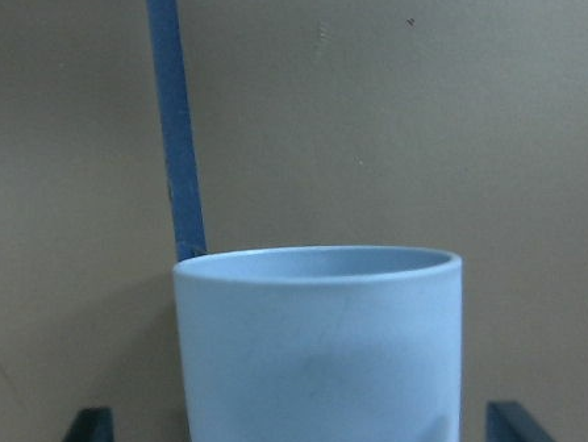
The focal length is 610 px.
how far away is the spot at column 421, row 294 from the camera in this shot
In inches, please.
About 6.4 inches

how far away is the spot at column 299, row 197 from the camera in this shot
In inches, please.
About 8.3 inches

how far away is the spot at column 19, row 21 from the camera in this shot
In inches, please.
About 7.2 inches

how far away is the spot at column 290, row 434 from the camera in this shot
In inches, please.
About 6.0 inches

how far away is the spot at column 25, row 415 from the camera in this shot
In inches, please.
About 7.2 inches

